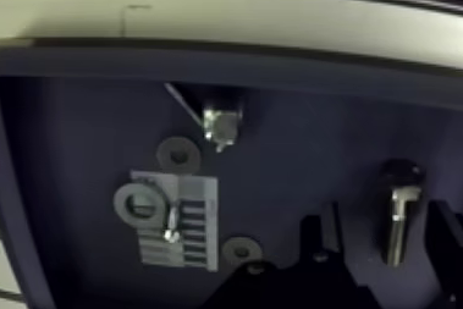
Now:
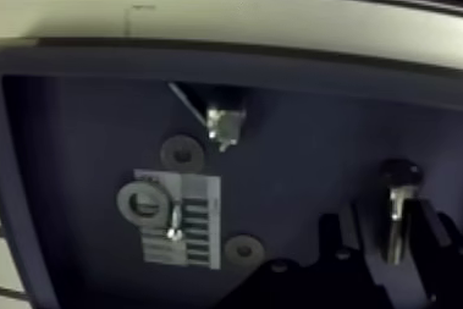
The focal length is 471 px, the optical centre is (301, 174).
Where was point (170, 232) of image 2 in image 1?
[167, 234]
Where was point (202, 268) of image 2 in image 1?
[199, 269]
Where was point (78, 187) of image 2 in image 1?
[75, 189]
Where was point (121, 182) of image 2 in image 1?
[117, 184]
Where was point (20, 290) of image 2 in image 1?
[17, 292]
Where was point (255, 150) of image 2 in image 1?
[253, 151]
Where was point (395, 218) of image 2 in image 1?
[396, 218]
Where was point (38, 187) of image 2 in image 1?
[34, 189]
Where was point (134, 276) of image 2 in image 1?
[132, 278]
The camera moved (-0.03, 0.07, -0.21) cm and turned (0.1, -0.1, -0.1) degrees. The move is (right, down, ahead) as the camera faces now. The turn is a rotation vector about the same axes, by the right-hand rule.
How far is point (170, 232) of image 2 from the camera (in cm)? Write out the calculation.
Match in image 1: (167, 234)
Lens distortion: small
Corrected for the turn = (167, 234) rotated by (-0.1, 0.1, 0.1) degrees = (168, 235)
Shift in y = 235 − 232 = 3 px, too small to triangulate
Depth by eye ≈ 18.8 cm
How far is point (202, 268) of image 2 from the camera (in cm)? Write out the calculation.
Match in image 1: (199, 269)
Lens distortion: small
Corrected for the turn = (199, 269) rotated by (-0.1, 0.1, 0.1) degrees = (200, 270)
Shift in x = 200 − 202 = -2 px, too small to triangulate
Depth by eye ≈ 20.8 cm
